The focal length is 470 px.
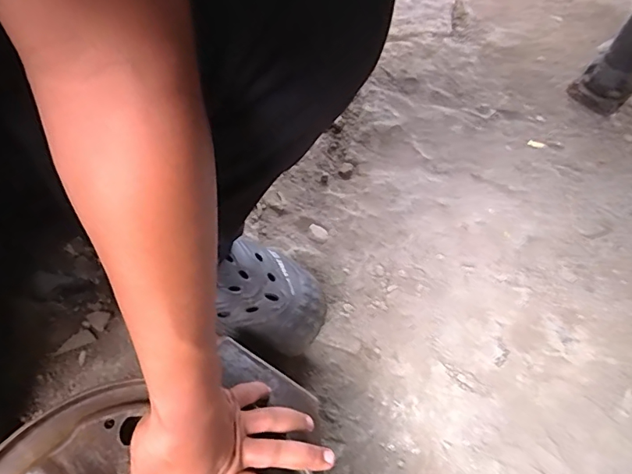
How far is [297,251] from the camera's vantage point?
0.607m

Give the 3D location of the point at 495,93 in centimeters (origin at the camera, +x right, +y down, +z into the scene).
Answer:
(30.0, -24.0, 80.3)

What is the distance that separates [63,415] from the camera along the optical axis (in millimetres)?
400

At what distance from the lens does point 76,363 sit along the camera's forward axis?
1.690ft

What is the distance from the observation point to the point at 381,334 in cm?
56.0

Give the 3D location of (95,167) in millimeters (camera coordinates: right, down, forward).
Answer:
(-102, -32, 217)

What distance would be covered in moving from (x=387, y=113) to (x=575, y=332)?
0.410 meters

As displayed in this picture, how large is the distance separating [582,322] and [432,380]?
0.668ft

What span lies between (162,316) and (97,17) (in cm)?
14.7

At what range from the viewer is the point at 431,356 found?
551mm

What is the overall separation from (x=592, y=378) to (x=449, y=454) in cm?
19.2

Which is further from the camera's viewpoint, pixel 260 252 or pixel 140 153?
pixel 260 252

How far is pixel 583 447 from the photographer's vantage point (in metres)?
0.489

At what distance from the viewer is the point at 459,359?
21.63 inches

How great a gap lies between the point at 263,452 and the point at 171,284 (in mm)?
186

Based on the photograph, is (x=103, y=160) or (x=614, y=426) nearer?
(x=103, y=160)

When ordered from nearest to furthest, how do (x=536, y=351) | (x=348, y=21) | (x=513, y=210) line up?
1. (x=348, y=21)
2. (x=536, y=351)
3. (x=513, y=210)

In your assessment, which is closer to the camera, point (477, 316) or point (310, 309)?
point (310, 309)

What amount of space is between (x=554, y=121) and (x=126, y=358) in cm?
72.0

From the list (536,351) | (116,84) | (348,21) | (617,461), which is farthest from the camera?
(536,351)

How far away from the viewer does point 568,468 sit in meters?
0.478

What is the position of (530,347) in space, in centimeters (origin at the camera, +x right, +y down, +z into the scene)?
(25.6, 13.3, 55.4)

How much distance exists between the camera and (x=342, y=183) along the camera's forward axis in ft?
2.241
